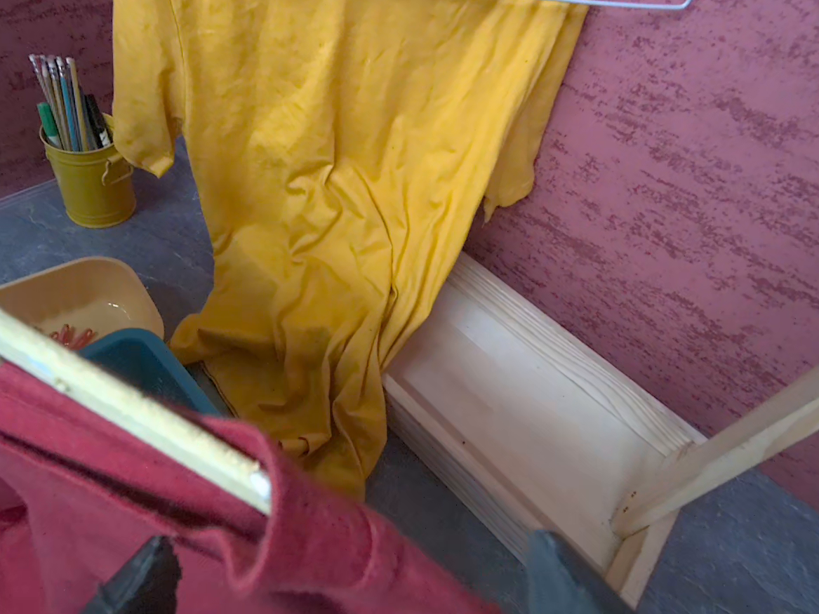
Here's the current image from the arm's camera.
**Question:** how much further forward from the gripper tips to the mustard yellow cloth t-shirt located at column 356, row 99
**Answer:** 44.8 cm

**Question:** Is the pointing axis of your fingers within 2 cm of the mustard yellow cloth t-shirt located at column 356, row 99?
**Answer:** nope

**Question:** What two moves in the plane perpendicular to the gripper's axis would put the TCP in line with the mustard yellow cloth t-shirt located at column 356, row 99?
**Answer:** right by 0.6 cm, then up by 4.1 cm

